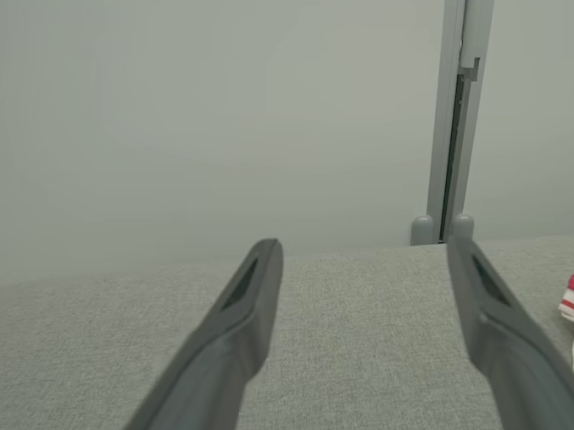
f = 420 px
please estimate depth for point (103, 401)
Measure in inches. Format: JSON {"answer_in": 10.1}
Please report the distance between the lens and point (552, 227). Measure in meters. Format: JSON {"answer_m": 0.708}
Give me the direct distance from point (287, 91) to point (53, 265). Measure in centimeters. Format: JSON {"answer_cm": 49.2}
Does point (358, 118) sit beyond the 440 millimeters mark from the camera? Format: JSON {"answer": true}
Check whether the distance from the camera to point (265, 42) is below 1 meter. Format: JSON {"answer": true}
